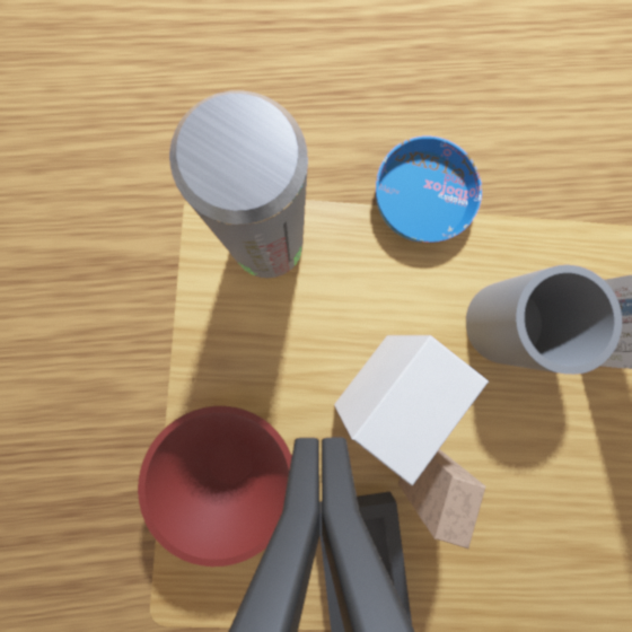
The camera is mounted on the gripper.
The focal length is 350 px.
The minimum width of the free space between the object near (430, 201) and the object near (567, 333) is 4.6 centimetres.
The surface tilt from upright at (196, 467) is 41°.
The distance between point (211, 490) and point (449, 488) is 15.8 centimetres.
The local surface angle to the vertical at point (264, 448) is 38°.
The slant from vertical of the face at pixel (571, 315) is 1°.
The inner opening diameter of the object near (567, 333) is 5.6 centimetres.
